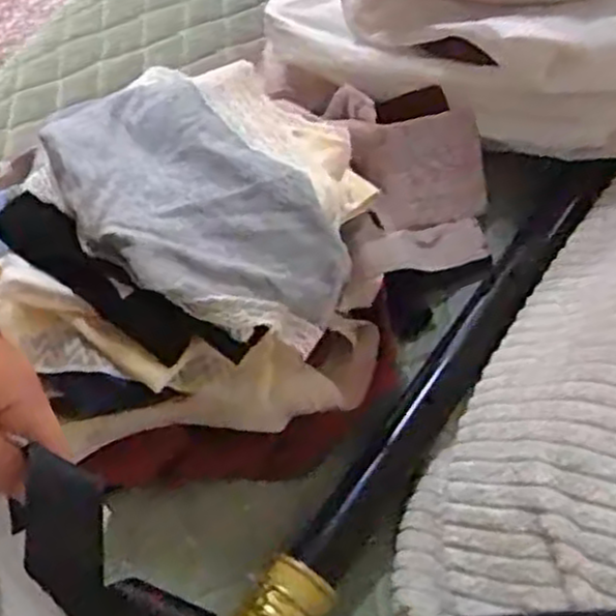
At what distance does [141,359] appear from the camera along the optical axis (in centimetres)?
40.1

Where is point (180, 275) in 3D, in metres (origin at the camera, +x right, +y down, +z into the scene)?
(-0.061, -0.015, 0.381)

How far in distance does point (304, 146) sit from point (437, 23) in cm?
14.6

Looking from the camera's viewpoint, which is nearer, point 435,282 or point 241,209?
point 241,209

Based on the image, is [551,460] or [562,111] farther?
[562,111]

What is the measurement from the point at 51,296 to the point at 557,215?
1.100ft

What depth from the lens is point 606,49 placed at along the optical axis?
48.2 centimetres

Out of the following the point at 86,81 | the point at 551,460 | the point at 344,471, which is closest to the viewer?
the point at 551,460

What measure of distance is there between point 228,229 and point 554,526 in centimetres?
21.1

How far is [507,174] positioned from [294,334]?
23.5cm

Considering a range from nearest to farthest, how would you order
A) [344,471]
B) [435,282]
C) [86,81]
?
1. [344,471]
2. [435,282]
3. [86,81]

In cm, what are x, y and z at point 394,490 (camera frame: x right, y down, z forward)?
(5.2, 10.9, 47.5)

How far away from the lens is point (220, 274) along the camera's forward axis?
392 millimetres

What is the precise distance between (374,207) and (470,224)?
7.5 centimetres

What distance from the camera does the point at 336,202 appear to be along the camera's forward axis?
16.62 inches

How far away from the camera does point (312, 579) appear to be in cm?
42.1

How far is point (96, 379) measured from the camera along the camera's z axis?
1.440ft

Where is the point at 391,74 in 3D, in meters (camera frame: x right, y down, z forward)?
(0.058, -0.162, 0.547)

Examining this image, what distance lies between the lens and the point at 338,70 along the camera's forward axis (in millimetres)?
558

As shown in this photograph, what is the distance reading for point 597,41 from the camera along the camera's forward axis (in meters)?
0.485

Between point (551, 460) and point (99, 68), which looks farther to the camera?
point (99, 68)

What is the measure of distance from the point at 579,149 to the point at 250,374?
0.277m

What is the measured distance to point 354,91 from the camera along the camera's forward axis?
54.3 centimetres
